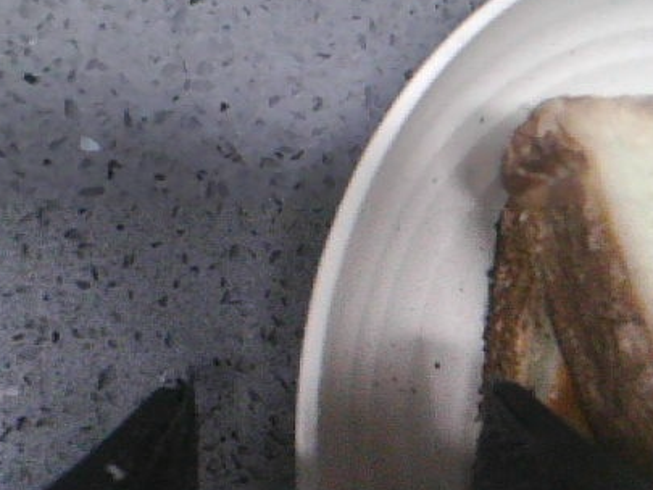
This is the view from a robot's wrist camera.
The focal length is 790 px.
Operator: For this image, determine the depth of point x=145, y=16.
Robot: about 0.15m
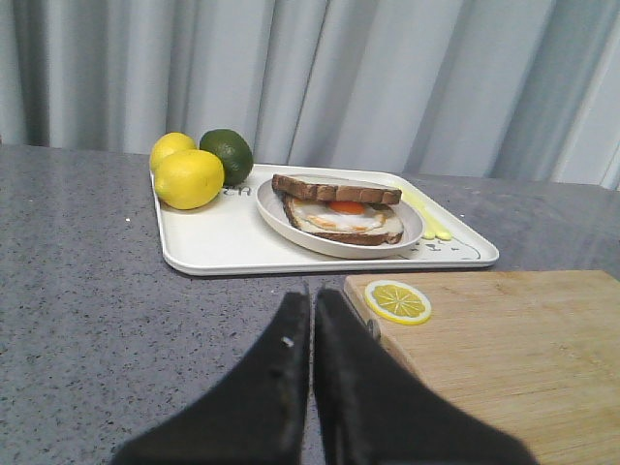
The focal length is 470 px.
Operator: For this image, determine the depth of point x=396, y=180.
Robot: about 0.73m
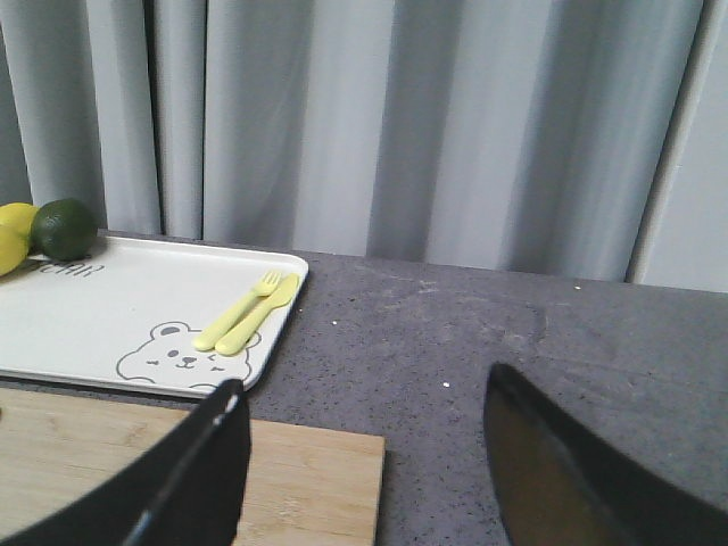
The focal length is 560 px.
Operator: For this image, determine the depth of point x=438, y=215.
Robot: about 0.74m
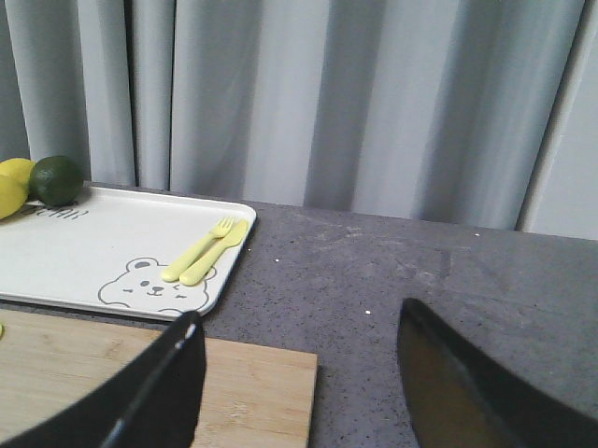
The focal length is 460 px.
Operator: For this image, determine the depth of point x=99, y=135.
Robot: about 0.73m
